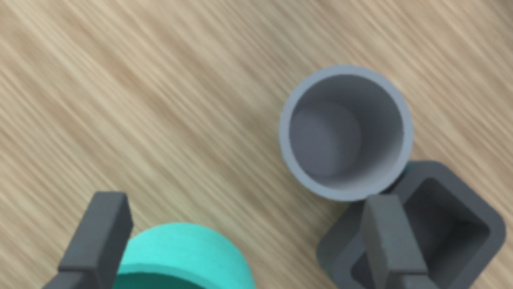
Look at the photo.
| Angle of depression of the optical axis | 86 degrees |
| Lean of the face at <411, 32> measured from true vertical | 90 degrees |
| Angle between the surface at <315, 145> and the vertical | 90 degrees |
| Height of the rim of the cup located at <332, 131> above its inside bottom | 47mm |
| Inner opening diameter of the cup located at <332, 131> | 56mm |
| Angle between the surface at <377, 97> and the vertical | 5 degrees |
